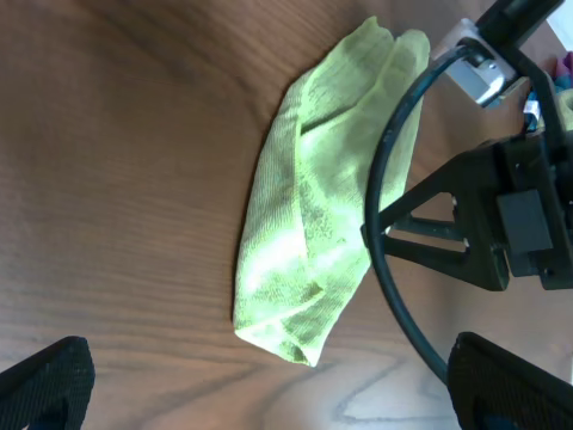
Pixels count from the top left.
Ranking the point at (222, 163) and the point at (492, 299) by depth, the farther comes out as the point at (492, 299).
Of the point at (35, 407) and the point at (463, 303), the one with the larger depth is the point at (463, 303).
Going straight from the point at (340, 372) to the point at (492, 299) covers 31.1 cm.
The point at (340, 372) is at a depth of 35.0 cm.
